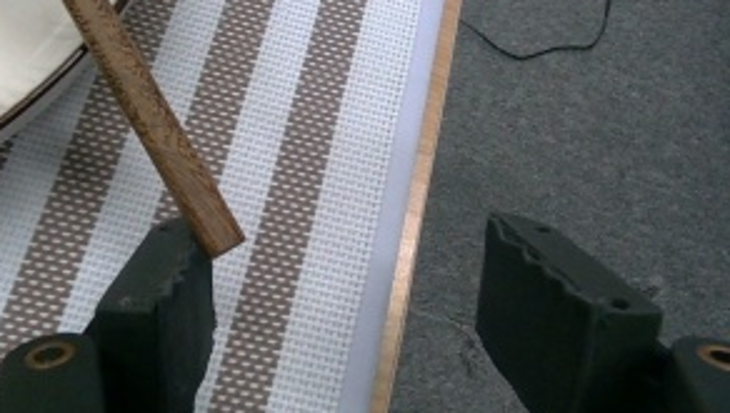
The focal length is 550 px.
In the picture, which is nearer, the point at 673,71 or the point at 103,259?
the point at 103,259

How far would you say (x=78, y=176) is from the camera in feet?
0.366

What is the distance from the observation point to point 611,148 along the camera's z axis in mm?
955

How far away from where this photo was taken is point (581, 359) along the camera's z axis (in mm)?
72

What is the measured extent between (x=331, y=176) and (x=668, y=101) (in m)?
1.045

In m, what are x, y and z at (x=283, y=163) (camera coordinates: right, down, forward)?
(-0.019, -0.010, 0.125)

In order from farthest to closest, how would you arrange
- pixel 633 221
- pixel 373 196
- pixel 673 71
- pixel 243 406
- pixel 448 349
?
pixel 673 71
pixel 633 221
pixel 448 349
pixel 373 196
pixel 243 406

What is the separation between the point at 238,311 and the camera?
0.113 metres

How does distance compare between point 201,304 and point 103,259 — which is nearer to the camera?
point 201,304

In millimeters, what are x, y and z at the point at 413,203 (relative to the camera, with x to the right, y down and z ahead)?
(13, -1, 151)

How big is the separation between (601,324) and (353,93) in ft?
0.273

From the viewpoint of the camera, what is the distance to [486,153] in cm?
89.2

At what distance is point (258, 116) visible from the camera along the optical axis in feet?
0.414

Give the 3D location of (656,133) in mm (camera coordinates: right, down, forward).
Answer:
(488, -122, 986)

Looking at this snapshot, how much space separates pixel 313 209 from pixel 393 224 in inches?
0.74

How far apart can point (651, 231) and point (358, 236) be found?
0.928 metres

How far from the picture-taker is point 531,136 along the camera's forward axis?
0.921 m

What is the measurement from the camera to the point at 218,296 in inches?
4.44

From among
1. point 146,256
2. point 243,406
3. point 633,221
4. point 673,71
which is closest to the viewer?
point 146,256

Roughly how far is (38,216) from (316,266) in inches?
2.38

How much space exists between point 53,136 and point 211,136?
0.034m

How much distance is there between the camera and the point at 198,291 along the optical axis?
0.254 ft
